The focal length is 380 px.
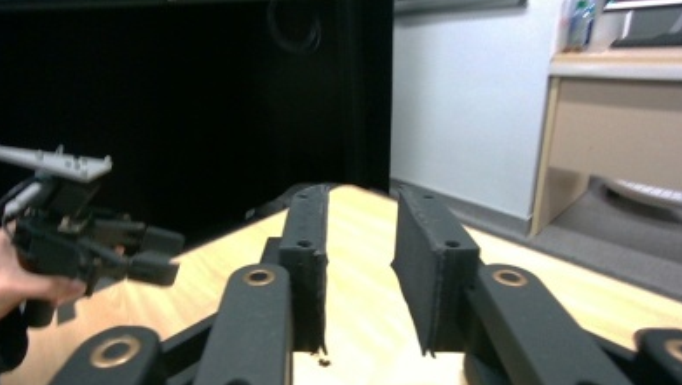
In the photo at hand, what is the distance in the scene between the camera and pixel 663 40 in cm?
133.7

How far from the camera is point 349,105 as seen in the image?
1709mm

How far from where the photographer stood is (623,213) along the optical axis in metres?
1.684

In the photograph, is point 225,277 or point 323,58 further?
point 323,58

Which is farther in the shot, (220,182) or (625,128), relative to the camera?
(220,182)

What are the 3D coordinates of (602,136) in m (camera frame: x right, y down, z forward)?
(0.894, -0.191, 1.314)

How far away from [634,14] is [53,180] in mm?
2261

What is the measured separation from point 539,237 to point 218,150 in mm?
1355

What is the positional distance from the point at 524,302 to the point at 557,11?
1528 mm

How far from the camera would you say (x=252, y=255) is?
586 mm

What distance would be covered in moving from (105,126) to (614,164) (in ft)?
5.569

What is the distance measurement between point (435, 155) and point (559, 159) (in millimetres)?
540

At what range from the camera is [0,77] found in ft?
3.224

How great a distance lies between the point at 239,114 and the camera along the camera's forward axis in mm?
1498

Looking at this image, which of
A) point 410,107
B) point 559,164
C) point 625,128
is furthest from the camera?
point 410,107

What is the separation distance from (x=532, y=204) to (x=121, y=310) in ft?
4.998

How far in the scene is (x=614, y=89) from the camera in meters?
1.234

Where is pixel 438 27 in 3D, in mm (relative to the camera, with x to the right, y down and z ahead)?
(410, -698, 1603)

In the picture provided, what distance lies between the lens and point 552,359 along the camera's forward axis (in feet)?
0.171

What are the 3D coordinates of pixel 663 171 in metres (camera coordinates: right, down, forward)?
(1.018, -0.066, 1.218)

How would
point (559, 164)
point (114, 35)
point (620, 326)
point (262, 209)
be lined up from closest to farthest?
1. point (620, 326)
2. point (114, 35)
3. point (559, 164)
4. point (262, 209)

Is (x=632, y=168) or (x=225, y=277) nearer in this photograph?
(x=225, y=277)

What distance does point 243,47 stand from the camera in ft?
4.695
